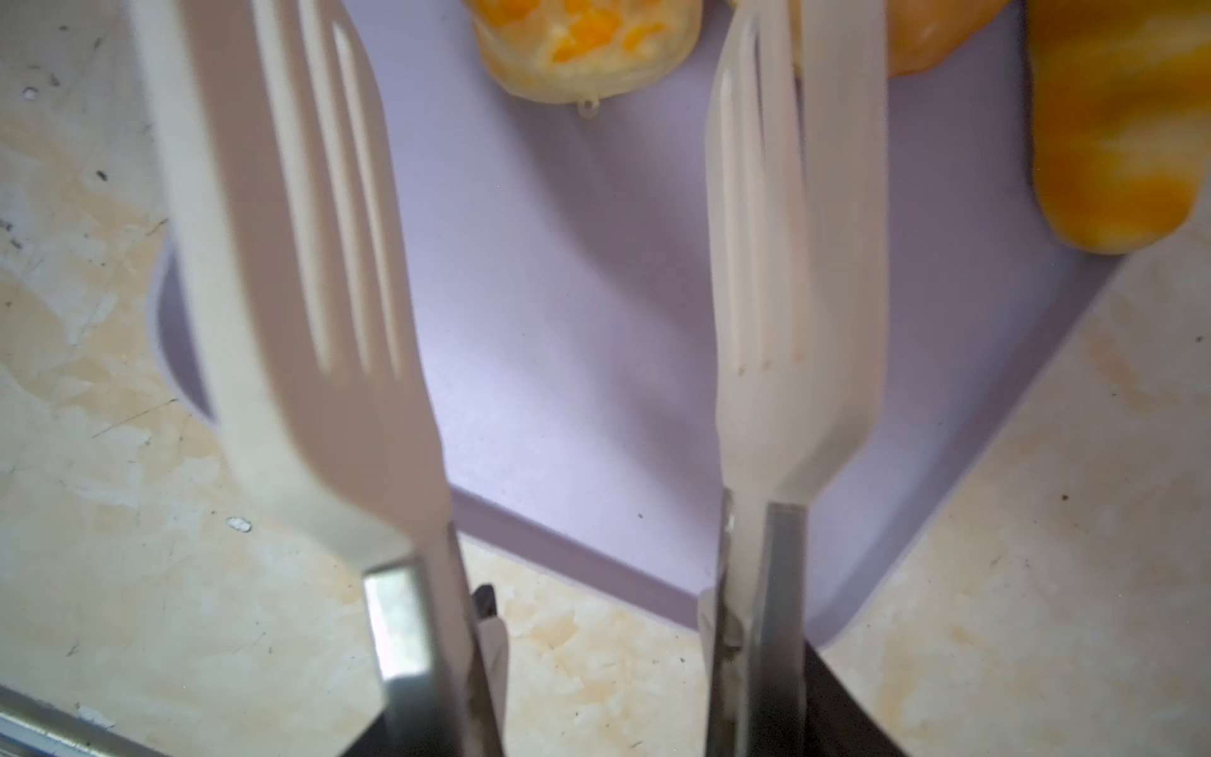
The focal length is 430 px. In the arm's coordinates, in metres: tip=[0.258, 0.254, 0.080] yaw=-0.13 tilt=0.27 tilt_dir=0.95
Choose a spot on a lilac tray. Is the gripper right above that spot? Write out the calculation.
Lilac tray: pixel (552, 209)
Spot straight below the gripper: (586, 470)
Gap right in the picture ≈ -0.009 m
Gap up in the picture ≈ 0.087 m
Picture right, in the arm's axes = (cos(yaw), sin(yaw)) = (cos(-0.13), sin(-0.13)) = (0.992, -0.130)
Picture up, in the arm's axes = (-sin(yaw), cos(yaw)) = (0.130, 0.992)
Move = gap right · picture right + gap up · picture up = -0.009 · (0.992, -0.130) + 0.087 · (0.130, 0.992) = (0.002, 0.087) m
Goal = tip + move = (0.258, 0.254) + (0.002, 0.087) = (0.260, 0.341) m
Distance to move = √(0.002² + 0.087²) = 0.087 m
Lined up (within 0.02 m)? 0.087 ≥ 0.02, so no
